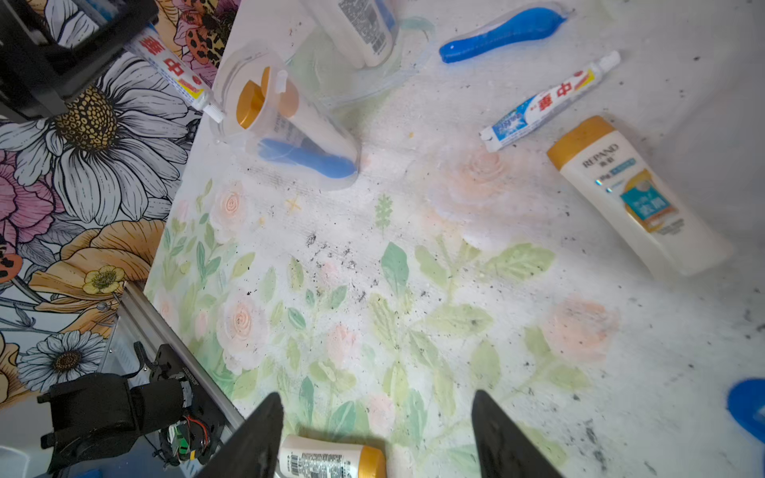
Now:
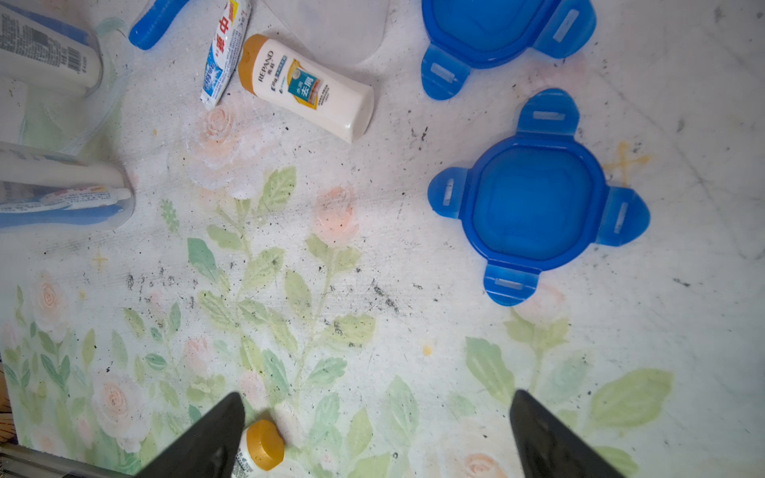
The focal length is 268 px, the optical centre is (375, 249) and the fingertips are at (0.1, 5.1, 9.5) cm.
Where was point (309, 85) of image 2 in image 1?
[656, 206]
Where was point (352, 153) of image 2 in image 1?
[640, 284]
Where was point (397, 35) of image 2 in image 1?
out of view
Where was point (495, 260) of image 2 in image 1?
out of view
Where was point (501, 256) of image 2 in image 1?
out of view
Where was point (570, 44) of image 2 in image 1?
out of view
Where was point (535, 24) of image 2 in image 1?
out of view
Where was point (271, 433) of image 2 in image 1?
[382, 469]
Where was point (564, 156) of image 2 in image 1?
out of view
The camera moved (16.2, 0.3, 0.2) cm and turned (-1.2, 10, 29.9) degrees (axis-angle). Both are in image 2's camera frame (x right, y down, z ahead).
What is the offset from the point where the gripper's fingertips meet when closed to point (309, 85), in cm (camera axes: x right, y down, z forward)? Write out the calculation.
Match in image 1: (656, 206)
Lens distortion: small
Without the rotation = (656, 206) rotated by (1.2, -10, -29.9) degrees = (526, 100)
Parallax in x = 526 − 309 = 217 px
Pixels from centre = 526 − 375 = 151 px
Depth = (focal length × move right − pixels from centre × move ahead) / parallax = (268 × 16.2 − 151 × 0.2) / 217 = (4341.6 − 30.2) / 217 = 4311.4 / 217 = 19.9 cm
Right of the camera ≈ -4.9 cm
Down from the camera ≈ -11.4 cm
From the fingertips = (right, down, depth) − fingertips = (-4.9, -11.4, 19.9) − (0.1, 5.1, 9.5) = (-5.0, -16.5, 10.4) cm
Between the fingers? no
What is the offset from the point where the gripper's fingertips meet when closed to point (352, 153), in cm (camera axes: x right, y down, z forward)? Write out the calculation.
Match in image 1: (640, 284)
Lens distortion: small
Without the rotation = (640, 284) rotated by (1.2, -10, -29.9) degrees = (546, 167)
Parallax in x = 546 − 352 = 194 px
Pixels from centre = 546 − 375 = 171 px
Depth = (focal length × move right − pixels from centre × move ahead) / parallax = (268 × 16.2 − 171 × 0.2) / 194 = (4341.6 − 34.2) / 194 = 4307.4 / 194 = 22.2 cm
Right of the camera ≈ -1.9 cm
Down from the camera ≈ -7.4 cm
From the fingertips = (right, down, depth) − fingertips = (-1.9, -7.4, 22.2) − (0.1, 5.1, 9.5) = (-2.0, -12.5, 12.7) cm
Between the fingers? no
